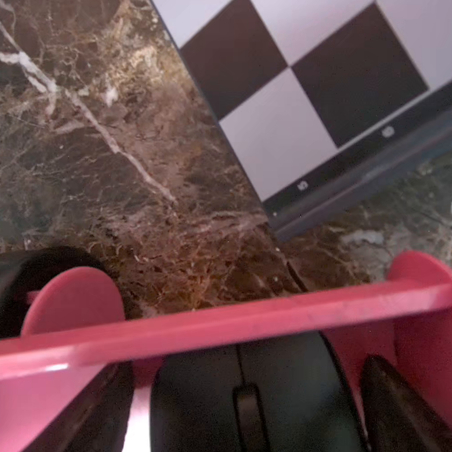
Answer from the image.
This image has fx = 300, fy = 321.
Query: by how far is the folded chessboard seen at (355, 34) above or below the gripper axis in the wrist cam image
Use cm.
Result: Up 8.8cm.
Query: I'd like the distance from the camera to the black mouse seen at (261, 410). Use cm.
Result: Around 7.5cm.
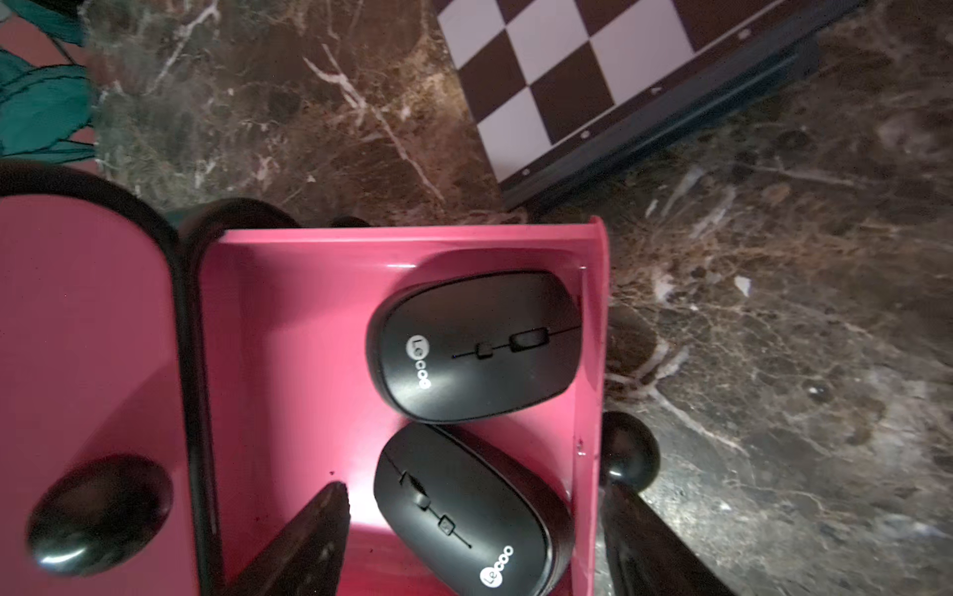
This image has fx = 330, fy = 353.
Query: by how far is the pink drawer seen at (592, 360) above or below the gripper axis in the wrist cam image
Use cm.
Result: Up 1.4cm.
Query: I'd like the distance from the camera to the pink drawer seen at (592, 360). Use cm.
Result: Around 12.7cm.
